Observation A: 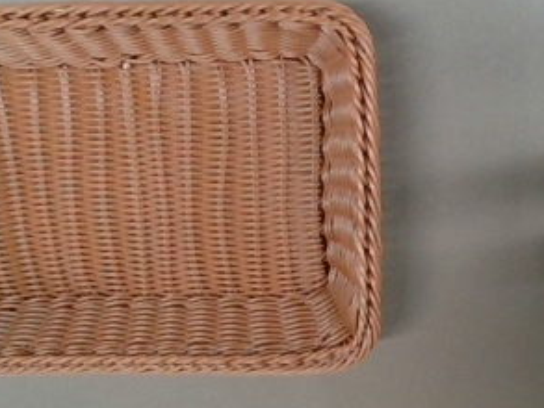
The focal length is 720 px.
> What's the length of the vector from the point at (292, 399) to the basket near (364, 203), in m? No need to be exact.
0.19
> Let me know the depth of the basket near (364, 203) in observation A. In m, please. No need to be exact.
0.46
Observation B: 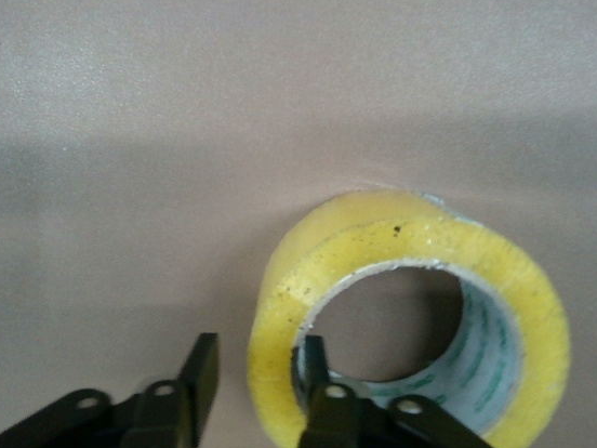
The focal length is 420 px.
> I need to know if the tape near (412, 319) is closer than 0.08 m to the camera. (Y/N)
N
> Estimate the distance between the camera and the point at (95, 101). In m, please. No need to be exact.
0.17
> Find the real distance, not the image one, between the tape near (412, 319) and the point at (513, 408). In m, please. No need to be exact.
0.06
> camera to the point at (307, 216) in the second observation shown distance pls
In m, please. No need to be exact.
0.18
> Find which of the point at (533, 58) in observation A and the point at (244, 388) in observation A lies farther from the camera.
point at (244, 388) in observation A
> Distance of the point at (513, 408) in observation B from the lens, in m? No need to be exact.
0.14
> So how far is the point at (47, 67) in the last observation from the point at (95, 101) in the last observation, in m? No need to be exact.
0.02
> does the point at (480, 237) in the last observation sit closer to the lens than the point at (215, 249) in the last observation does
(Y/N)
Y
